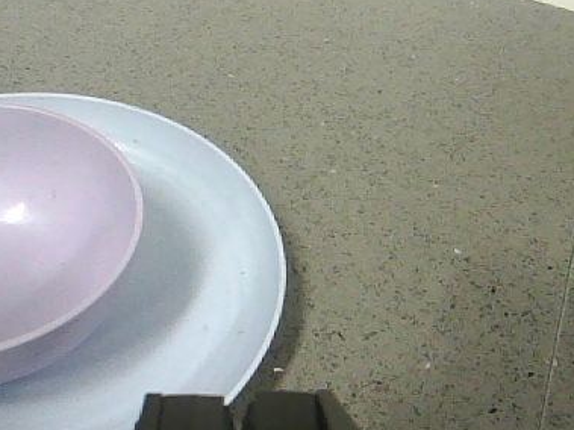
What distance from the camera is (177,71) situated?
46.5 centimetres

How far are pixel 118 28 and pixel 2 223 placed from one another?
0.203 m

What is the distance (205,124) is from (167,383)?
7.16 inches

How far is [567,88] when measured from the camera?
50.8 centimetres

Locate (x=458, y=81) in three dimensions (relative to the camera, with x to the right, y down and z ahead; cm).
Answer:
(10.9, -8.6, 49.9)

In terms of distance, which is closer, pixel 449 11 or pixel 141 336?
pixel 141 336

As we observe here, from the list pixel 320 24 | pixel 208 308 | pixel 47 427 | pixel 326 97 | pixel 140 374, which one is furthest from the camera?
pixel 320 24

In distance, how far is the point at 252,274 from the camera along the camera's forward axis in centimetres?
33.4

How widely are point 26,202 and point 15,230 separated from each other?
14mm

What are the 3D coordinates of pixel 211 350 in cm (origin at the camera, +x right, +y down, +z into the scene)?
(-3.1, 5.6, 30.6)

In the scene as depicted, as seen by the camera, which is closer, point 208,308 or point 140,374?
point 140,374

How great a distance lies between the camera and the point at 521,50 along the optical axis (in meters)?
0.536

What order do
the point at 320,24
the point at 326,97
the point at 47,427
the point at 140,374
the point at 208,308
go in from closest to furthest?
the point at 47,427
the point at 140,374
the point at 208,308
the point at 326,97
the point at 320,24

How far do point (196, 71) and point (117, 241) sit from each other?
19.0cm

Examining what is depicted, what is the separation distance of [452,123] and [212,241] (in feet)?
0.612

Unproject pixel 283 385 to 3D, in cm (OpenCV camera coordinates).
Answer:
(-0.1, 7.2, 31.3)

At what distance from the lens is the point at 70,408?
0.282 meters

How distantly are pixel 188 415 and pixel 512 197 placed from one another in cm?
35.0

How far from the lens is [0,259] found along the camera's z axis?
321 millimetres

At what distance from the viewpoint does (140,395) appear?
0.948 ft

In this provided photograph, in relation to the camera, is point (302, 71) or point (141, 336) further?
point (302, 71)

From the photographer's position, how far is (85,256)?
0.324 meters

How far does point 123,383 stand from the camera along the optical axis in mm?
293
